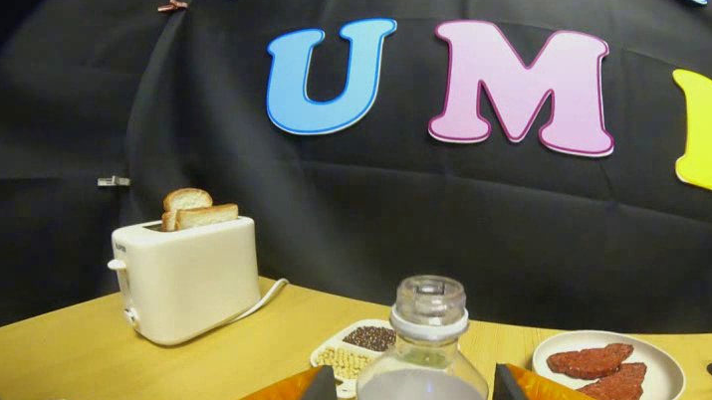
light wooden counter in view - yes
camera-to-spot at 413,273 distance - 599 mm
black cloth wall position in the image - 413,205
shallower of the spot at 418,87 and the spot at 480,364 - the spot at 480,364
